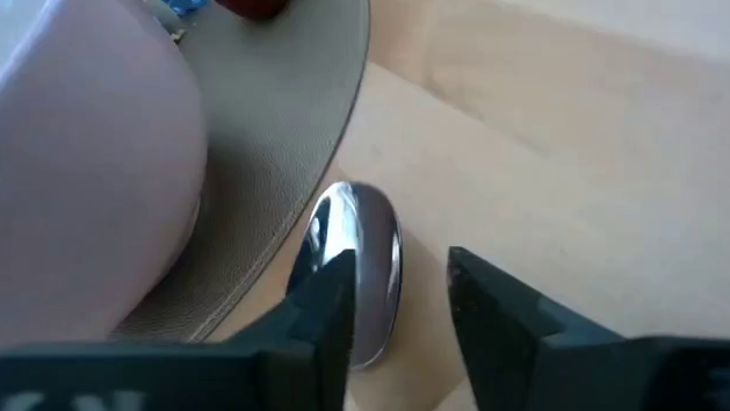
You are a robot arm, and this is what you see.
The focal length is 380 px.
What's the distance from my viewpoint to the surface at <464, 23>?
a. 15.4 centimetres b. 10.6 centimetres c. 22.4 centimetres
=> a.
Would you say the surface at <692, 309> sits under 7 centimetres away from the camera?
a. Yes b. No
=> b.
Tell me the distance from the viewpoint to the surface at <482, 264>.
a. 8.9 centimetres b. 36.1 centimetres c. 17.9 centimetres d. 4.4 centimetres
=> a.
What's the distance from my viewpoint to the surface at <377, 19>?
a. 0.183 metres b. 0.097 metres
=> a.
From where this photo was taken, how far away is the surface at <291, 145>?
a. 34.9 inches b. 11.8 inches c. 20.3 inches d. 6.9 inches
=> d.
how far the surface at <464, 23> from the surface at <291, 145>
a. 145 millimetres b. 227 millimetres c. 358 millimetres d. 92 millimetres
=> d.
